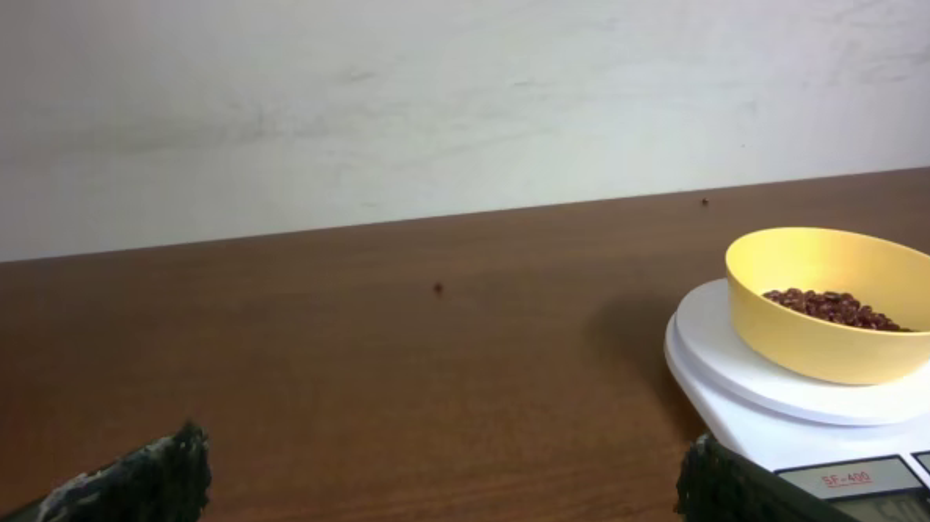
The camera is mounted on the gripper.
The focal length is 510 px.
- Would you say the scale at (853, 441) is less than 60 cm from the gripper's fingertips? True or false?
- true
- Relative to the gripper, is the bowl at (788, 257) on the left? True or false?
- false
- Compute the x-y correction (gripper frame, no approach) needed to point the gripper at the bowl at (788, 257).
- To line the gripper up with the bowl at (788, 257) in its own frame, it should move 23.0 cm to the right and 6.4 cm down.
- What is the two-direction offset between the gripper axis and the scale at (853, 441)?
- It's 21.2 cm to the right and 11.9 cm down.
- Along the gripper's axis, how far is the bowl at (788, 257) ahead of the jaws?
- That'd be 24.8 cm.
